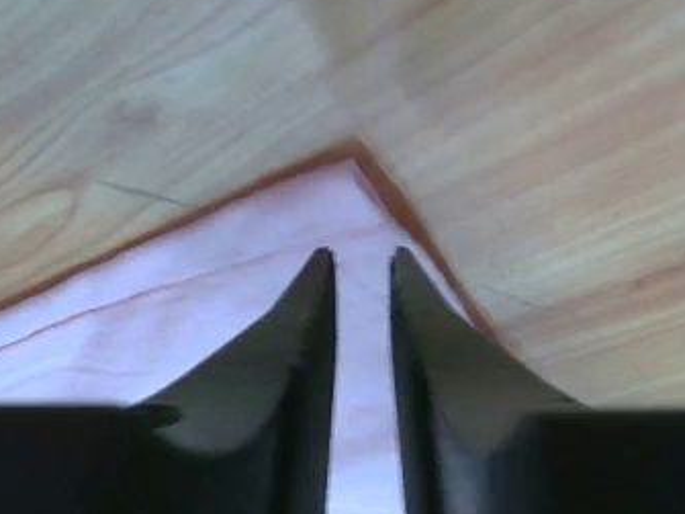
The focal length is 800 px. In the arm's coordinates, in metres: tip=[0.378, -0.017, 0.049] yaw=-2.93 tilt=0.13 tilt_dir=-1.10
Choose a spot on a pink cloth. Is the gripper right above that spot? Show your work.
Pink cloth: at (121, 328)
Going straight down, the gripper lands at: (369, 161)
Gap right in the picture ≈ -0.069 m
Gap up in the picture ≈ -0.065 m
Picture right, in the arm's axes = (cos(yaw), sin(yaw)) = (cos(-2.93), sin(-2.93)) = (-0.978, -0.210)
Picture up, in the arm's axes = (-sin(yaw), cos(yaw)) = (0.210, -0.978)
Move = gap right × picture right + gap up × picture up = -0.069 × (-0.978, -0.210) + (-0.065) × (0.210, -0.978) = (0.054, 0.078) m
Target = tip + move = (0.378, -0.017) + (0.054, 0.078) = (0.432, 0.061) m
Length of the move = √(0.054² + 0.078²) = 0.095 m
Lined up (within 0.02 m)? 0.095 ≥ 0.02, so no
